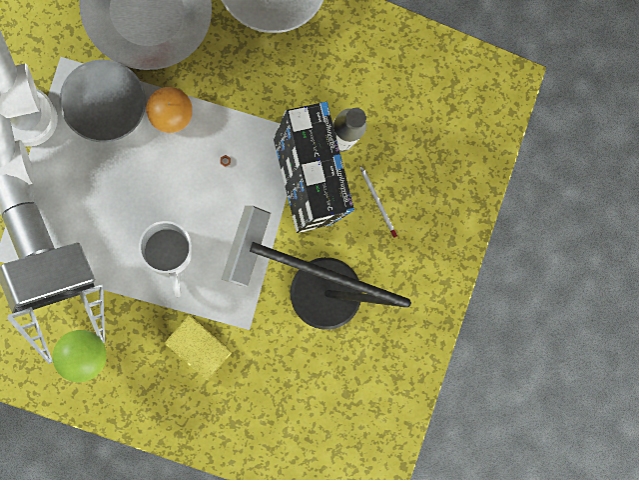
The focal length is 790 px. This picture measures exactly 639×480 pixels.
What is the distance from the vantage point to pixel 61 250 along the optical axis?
111.3 centimetres

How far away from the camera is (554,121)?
2036mm

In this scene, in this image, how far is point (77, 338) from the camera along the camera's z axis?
106.6 centimetres

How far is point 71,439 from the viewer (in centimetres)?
178.7

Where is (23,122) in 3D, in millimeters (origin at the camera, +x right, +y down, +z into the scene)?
(-431, -171, 1142)

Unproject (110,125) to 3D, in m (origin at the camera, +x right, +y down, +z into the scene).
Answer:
(-0.329, -0.180, 1.235)

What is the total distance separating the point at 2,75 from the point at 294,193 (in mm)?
437

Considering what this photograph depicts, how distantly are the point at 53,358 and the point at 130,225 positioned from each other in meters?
0.254

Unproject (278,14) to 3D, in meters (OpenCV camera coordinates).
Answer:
(-0.068, -0.369, 1.292)

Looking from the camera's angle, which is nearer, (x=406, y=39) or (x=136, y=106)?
(x=136, y=106)

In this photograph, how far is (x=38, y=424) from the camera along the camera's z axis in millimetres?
1779

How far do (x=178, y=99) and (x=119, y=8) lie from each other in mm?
196

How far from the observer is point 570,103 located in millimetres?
2047

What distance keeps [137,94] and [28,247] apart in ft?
0.985

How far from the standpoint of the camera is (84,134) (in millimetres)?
1208

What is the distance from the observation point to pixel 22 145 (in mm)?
1150

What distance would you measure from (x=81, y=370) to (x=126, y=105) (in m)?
0.429

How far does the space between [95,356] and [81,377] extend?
0.110 ft

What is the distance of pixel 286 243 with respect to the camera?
126.5 cm
